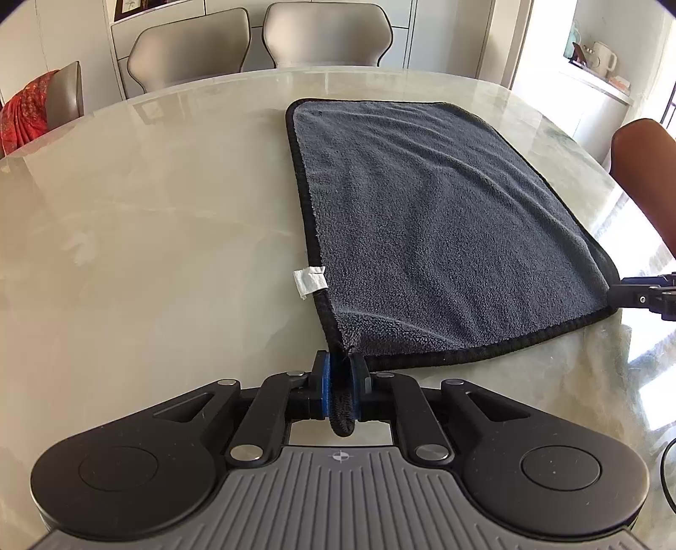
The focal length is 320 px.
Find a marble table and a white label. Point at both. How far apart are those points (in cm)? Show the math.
Marble table: pixel (147, 219), depth ~ 23.7 cm
White label: pixel (310, 281), depth ~ 19.8 cm
Gap in the image plane ~ 16.0 cm
Depth gap = 23.7 - 19.8 = 3.9 cm
Straight-line distance = sqrt(gap in the image plane**2 + depth gap**2) = sqrt(16.0**2 + 3.9**2) = 16.5 cm
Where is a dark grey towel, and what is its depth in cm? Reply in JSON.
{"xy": [427, 219], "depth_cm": 23.8}
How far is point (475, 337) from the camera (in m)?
0.179
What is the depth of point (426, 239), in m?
0.225
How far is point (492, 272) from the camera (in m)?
0.211
